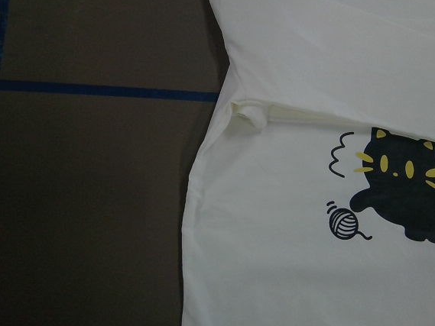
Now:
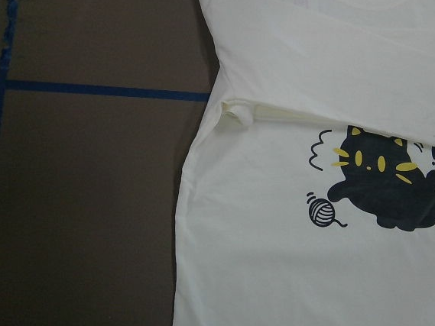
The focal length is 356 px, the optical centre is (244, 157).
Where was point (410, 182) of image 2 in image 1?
out of view
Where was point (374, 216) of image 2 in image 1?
[402, 227]
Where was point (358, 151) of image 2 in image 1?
[384, 155]
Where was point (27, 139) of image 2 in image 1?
[19, 145]
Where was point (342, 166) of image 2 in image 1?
[366, 172]
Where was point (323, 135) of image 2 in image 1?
[344, 138]
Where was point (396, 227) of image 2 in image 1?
[426, 240]
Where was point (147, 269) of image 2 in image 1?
[150, 289]
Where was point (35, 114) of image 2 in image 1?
[28, 118]
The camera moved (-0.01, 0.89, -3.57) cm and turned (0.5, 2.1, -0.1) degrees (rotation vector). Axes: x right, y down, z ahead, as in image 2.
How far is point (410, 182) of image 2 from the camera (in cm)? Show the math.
Same point in image 1: out of view, so can't triangulate
Estimated depth ~ 42.3 cm
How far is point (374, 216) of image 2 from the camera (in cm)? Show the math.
Same point in image 1: (402, 227)
Lens distortion: small
Corrected for the turn = (402, 227) rotated by (-0.5, -2.1, 0.1) degrees = (387, 229)
Parallax in x = 387 - 374 = 13 px
Pixels from centre = 387 - 244 = 143 px
Depth = (focal length * move right - pixels from centre * move ahead) / parallax = (356 * (-0.01) - 143 * (-3.57)) / 13 = (-3.56 - (-510.51)) / 13 = 506.95 / 13 = 39.0 cm
